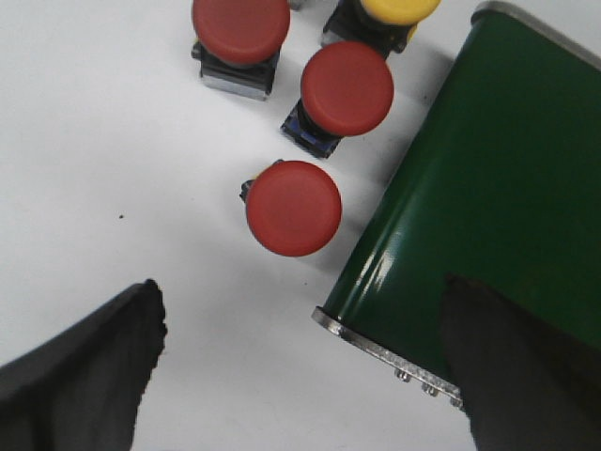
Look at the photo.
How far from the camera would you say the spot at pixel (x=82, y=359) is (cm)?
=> Around 8cm
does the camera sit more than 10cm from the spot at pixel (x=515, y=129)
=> Yep
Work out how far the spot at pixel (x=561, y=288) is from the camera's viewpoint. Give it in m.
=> Around 0.21m
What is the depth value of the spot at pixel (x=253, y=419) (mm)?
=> Around 256mm
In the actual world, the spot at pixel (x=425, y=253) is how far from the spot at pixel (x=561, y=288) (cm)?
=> Around 7cm
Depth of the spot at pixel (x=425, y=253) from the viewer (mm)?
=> Around 199mm
